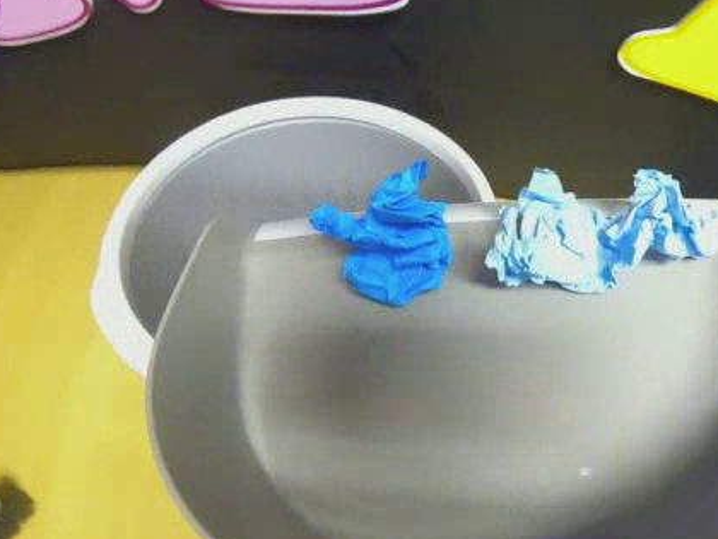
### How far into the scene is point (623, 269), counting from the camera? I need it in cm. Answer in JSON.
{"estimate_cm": 17}

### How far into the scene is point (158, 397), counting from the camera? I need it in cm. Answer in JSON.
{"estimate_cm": 15}

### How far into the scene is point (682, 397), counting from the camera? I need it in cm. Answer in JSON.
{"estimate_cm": 14}

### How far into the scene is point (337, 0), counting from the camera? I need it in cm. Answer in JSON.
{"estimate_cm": 36}

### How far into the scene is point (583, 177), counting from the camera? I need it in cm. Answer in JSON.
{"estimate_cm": 51}

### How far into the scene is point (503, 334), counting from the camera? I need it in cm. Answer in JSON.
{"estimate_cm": 17}

